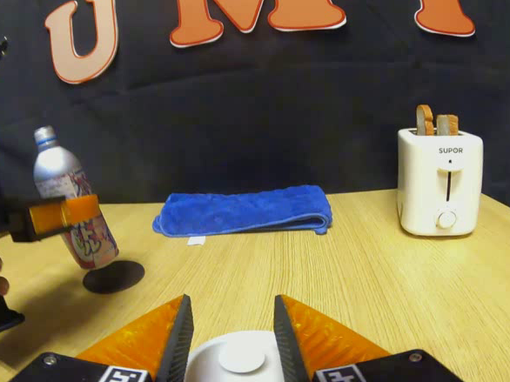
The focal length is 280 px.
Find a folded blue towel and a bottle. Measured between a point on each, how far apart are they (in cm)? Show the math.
Folded blue towel: at (244, 211), depth ≈ 52.5 cm
Bottle: at (62, 178), depth ≈ 26.2 cm
Difference across the image ≈ 22.2 cm
Depth difference = 52.5 - 26.2 = 26.3 cm
Straight-line distance = sqrt(difference across the image^2 + depth difference^2) = sqrt(22.2^2 + 26.3^2) = 34.4 cm
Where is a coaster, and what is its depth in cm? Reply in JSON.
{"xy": [114, 277], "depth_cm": 37.0}
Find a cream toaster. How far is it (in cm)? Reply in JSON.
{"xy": [440, 183], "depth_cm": 29.4}
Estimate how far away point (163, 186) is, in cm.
68.4
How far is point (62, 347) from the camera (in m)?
0.209
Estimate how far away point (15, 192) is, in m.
0.832
